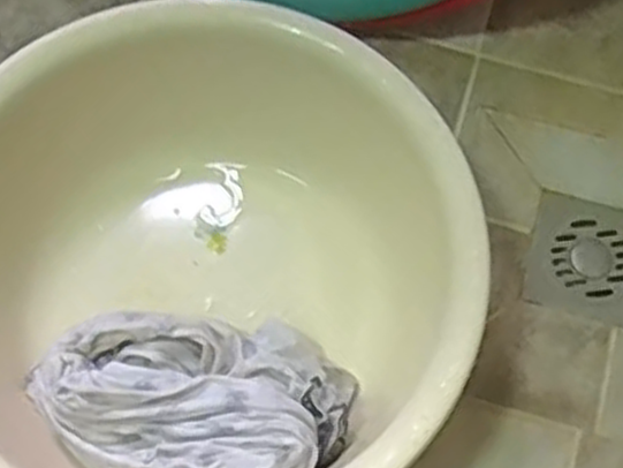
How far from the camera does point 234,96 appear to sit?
73.8 cm

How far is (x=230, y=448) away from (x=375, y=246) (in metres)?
0.19

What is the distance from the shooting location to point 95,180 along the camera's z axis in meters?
0.73

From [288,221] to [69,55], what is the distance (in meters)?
0.20

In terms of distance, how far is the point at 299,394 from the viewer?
2.039 feet

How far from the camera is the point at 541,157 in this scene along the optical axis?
2.555ft

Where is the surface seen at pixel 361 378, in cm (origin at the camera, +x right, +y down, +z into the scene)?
(3.8, 10.9, 68.9)

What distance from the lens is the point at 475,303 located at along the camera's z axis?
1.920 ft

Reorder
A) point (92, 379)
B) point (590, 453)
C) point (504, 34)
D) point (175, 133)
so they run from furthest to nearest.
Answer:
point (504, 34), point (175, 133), point (590, 453), point (92, 379)

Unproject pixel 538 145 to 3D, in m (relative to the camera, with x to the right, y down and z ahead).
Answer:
(0.195, -0.075, 0.783)

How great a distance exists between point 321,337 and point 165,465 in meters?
0.18

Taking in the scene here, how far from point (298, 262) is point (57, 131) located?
20.9cm

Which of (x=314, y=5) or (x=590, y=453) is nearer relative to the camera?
(x=590, y=453)

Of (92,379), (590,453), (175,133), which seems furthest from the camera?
(175,133)

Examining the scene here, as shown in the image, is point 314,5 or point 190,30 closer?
point 190,30

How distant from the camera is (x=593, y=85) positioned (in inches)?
31.82

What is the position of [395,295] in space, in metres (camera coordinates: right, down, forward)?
(0.062, 0.046, 0.673)

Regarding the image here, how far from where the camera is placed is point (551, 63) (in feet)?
2.68

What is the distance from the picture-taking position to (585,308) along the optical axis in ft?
2.40

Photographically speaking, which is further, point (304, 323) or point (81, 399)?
point (304, 323)

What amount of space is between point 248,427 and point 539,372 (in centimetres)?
25.4

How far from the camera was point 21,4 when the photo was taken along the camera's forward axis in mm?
832

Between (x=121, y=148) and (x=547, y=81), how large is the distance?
14.75 inches
